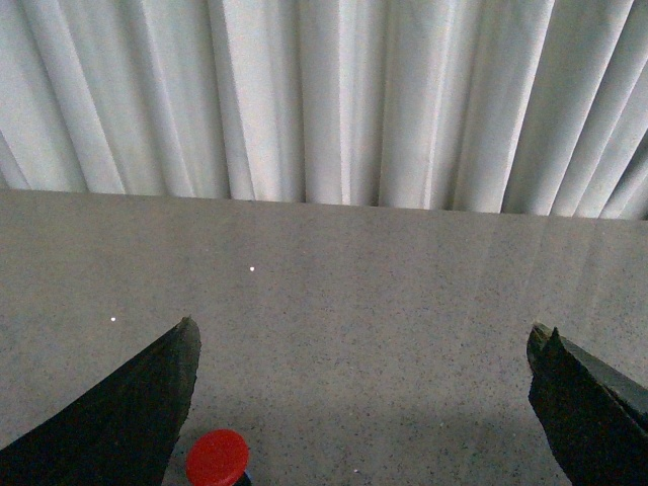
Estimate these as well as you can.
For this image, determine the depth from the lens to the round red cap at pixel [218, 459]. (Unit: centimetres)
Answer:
about 24.7 centimeters
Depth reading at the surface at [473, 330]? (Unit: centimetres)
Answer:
about 44.7 centimeters
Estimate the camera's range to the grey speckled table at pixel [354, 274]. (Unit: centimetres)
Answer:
about 54.1 centimeters
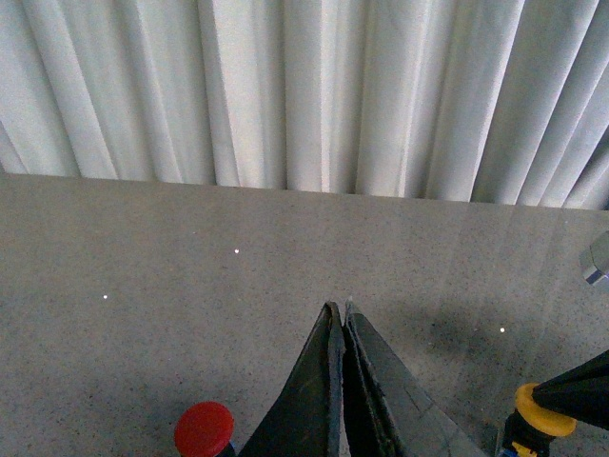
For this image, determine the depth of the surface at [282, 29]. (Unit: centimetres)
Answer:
about 58.0 centimeters
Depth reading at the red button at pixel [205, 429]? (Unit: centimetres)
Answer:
about 24.3 centimeters
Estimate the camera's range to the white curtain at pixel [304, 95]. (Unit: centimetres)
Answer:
about 61.6 centimeters
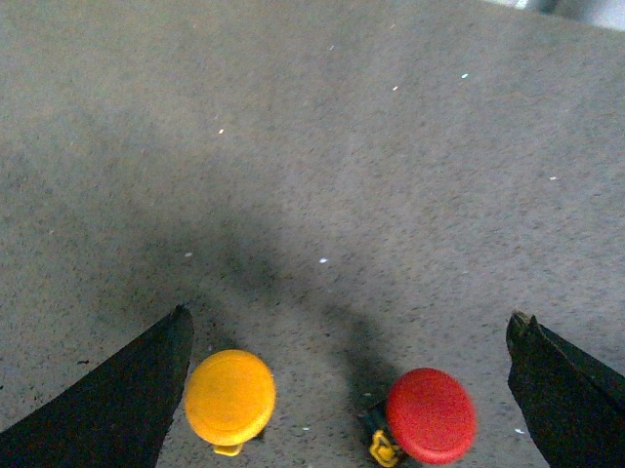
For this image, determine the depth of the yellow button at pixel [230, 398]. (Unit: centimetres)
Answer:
about 15.7 centimeters
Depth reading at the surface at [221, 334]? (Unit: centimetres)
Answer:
about 24.4 centimeters
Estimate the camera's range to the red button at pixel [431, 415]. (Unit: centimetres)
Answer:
about 16.0 centimeters
